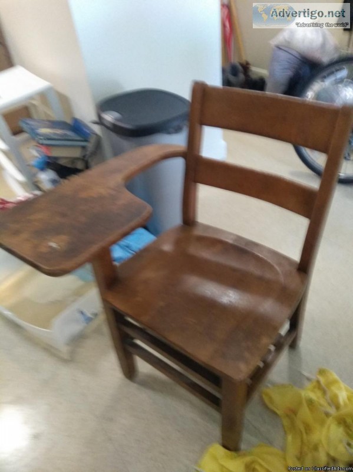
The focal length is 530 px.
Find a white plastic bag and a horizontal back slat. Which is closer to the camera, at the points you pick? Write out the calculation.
White plastic bag: pixel (309, 43), depth ≈ 265.6 cm
Horizontal back slat: pixel (270, 116), depth ≈ 152.9 cm
Compare the depths: 152.9 < 265.6
Answer: horizontal back slat
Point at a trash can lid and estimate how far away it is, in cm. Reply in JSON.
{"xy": [144, 112], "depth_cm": 205.3}
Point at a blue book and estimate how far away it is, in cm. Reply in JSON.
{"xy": [58, 131], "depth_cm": 227.0}
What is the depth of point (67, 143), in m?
2.246
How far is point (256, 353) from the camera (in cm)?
143.3
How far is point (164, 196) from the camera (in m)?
2.207
